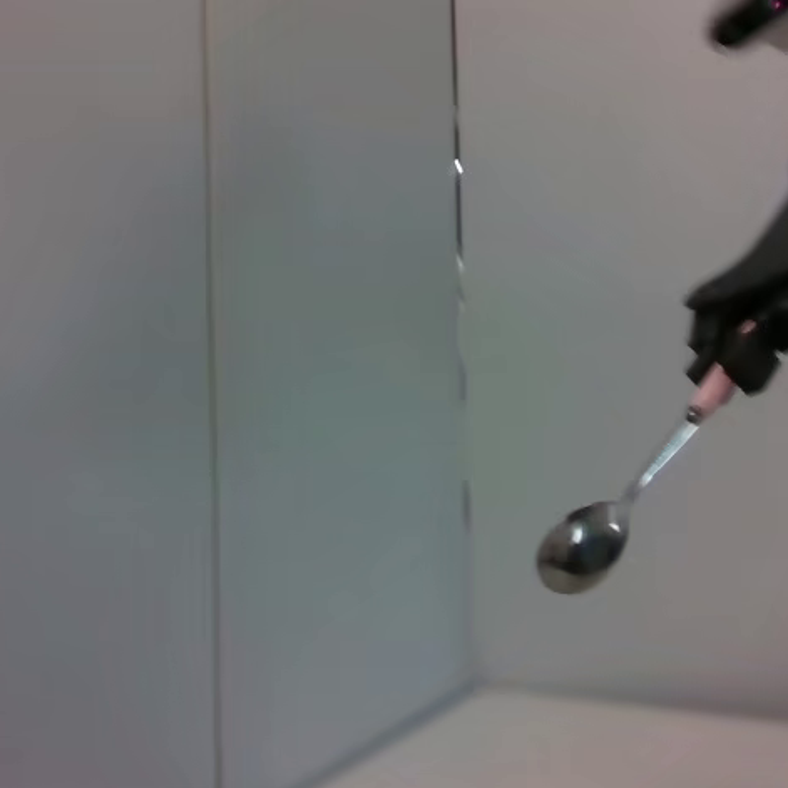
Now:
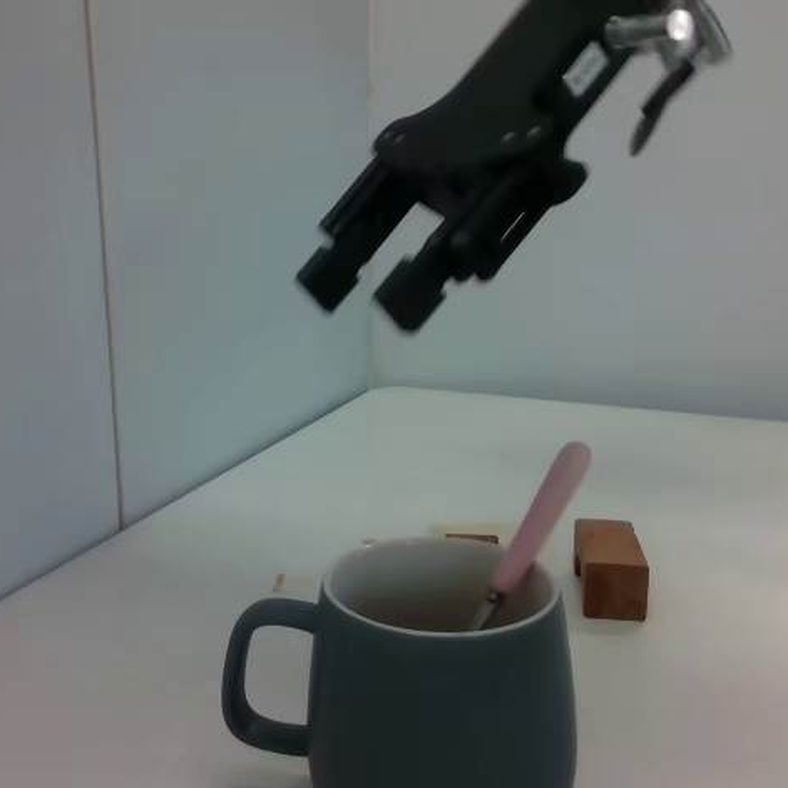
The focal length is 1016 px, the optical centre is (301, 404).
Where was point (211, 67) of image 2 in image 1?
[320, 415]
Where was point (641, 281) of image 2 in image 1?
[748, 603]
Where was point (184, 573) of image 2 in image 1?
out of view
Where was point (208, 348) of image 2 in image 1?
[315, 673]
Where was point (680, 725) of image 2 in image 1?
out of view
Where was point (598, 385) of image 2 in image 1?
[715, 710]
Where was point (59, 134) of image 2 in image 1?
[186, 485]
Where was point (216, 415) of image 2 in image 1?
[323, 741]
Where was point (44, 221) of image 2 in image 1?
[169, 562]
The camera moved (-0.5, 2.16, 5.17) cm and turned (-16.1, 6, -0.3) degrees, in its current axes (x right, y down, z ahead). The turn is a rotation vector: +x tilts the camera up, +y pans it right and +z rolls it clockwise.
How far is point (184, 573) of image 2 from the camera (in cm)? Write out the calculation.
Same point in image 1: out of view, so can't triangulate
Depth ≈ 57.8 cm
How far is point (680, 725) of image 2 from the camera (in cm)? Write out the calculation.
Same point in image 1: out of view, so can't triangulate
Depth ≈ 42.1 cm
